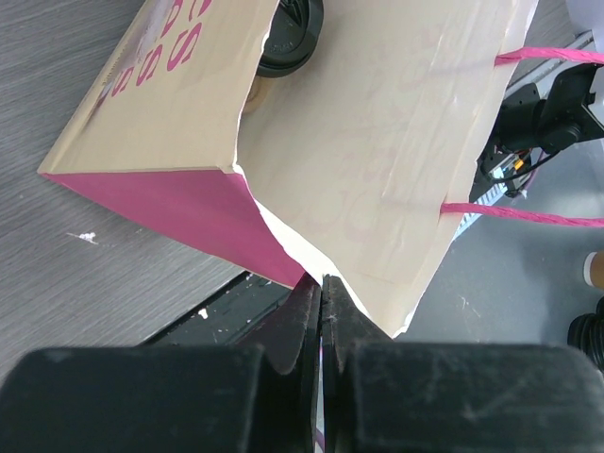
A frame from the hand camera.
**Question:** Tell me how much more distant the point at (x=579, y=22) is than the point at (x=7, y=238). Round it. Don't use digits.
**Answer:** thirty-five centimetres

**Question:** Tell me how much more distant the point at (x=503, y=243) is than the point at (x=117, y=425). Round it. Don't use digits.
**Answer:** fifty-six centimetres

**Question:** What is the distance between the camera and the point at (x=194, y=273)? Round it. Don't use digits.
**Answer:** thirty-eight centimetres

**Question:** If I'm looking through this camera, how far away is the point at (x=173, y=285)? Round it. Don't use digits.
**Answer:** thirty-seven centimetres

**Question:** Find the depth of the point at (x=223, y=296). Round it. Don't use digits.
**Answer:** thirty-nine centimetres

